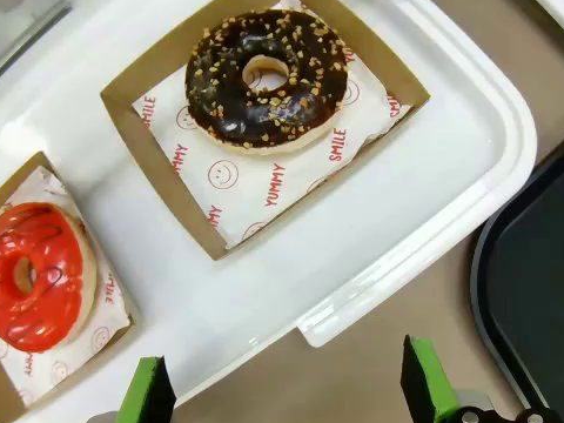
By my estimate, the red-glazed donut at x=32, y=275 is 235 millimetres from the camera.
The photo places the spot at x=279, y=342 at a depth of 235 millimetres.
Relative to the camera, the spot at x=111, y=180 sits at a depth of 261 millimetres.
